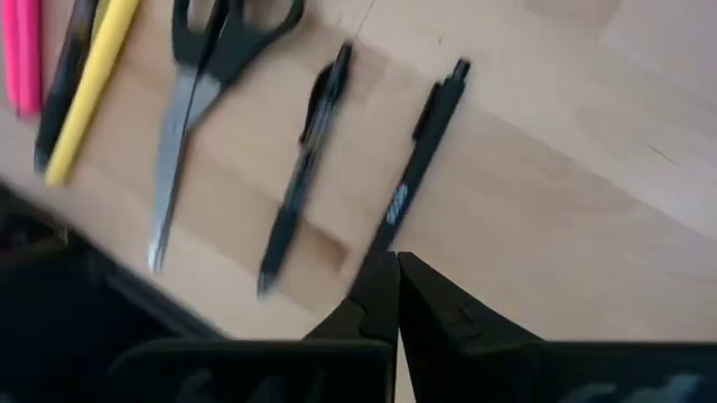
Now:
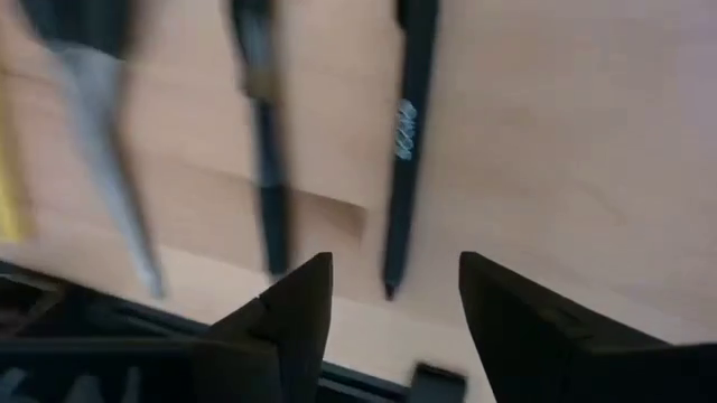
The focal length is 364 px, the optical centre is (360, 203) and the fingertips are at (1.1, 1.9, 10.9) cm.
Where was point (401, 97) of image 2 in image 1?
[401, 182]
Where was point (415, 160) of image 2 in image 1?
[395, 227]
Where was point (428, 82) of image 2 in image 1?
[421, 178]
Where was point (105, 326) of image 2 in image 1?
[94, 283]
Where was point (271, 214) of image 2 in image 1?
[282, 230]
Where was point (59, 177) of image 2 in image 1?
[123, 145]
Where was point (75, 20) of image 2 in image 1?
[208, 56]
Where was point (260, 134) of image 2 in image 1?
[299, 173]
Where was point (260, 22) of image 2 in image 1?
[328, 105]
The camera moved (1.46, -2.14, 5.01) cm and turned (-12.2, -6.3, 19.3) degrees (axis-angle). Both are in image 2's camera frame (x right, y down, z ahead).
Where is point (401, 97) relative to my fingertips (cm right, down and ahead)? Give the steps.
In image 1: (401, 182)
Lens distortion: small
Without the rotation = (401, 182) rotated by (12.2, 6.3, -19.3) degrees = (421, 82)
Disparity in x = 421 − 401 = 20 px
Pixels from centre = 421 − 360 = 61 px
Depth = (focal length × move right − pixels from centre × move ahead) ÷ disparity = (364 × 1.46 − 61 × 5.01) ÷ 20 = (531.44 − 305.61) ÷ 20 = 225.83 ÷ 20 = 11.3 cm
Right of the camera = (x − centre x) × depth ÷ focal length = (401 − 360) × 11.3 ÷ 364 = 1.3 cm
Down from the camera = (y − centre y) × depth ÷ focal length = (97 − 203) × 11.3 ÷ 364 = -3.3 cm
Offset = (right, down, depth) − fingertips = (1.3, -3.3, 11.3) − (1.1, 1.9, 10.9) = (0.2, -5.2, 0.4) cm
If I closed now, would that point be between the fingertips? no
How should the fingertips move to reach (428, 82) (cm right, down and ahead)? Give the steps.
In image 1: (421, 178)
Lens distortion: small
Without the rotation = (421, 178) rotated by (12.2, 6.3, -19.3) degrees = (440, 70)
Disparity in x = 440 − 428 = 12 px
Pixels from centre = 440 − 360 = 80 px
Depth = (focal length × move right − pixels from centre × move ahead) ÷ disparity = (364 × 1.46 − 80 × 5.01) ÷ 12 = (531.44 − 400.8) ÷ 12 = 130.64 ÷ 12 = 10.9 cm
Right of the camera = (x − centre x) × depth ÷ focal length = (428 − 360) × 10.9 ÷ 364 = 2.0 cm
Down from the camera = (y − centre y) × depth ÷ focal length = (82 − 203) × 10.9 ÷ 364 = -3.6 cm
Offset = (right, down, depth) − fingertips = (2.0, -3.6, 10.9) − (1.1, 1.9, 10.9) = (0.9, -5.5, 0.0) cm
If I closed now, would that point be between the fingertips? no
